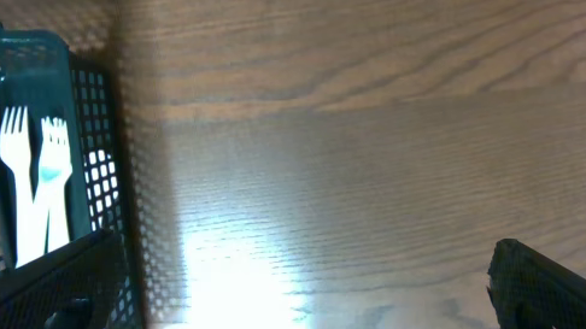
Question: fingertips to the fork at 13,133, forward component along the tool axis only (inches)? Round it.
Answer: 9 inches

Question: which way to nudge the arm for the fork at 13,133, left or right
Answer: Left

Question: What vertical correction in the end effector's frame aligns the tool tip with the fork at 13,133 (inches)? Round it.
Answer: 3 inches down

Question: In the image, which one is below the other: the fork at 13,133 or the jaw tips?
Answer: The jaw tips

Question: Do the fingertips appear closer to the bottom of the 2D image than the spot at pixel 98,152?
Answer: Yes

